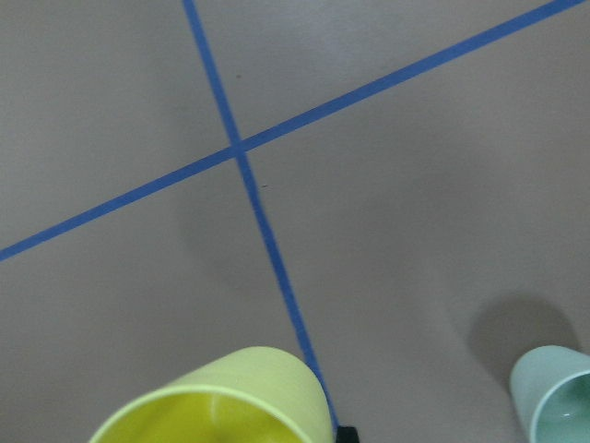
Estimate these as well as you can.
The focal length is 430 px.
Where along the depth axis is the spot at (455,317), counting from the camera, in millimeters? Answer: 327 mm
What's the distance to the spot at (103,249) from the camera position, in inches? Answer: 15.2 in
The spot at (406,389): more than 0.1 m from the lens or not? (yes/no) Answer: yes
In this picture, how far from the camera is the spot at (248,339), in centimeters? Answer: 36.0 cm
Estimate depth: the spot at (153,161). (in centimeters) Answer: 37.7 cm
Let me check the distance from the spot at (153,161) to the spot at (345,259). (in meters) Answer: 0.189 m
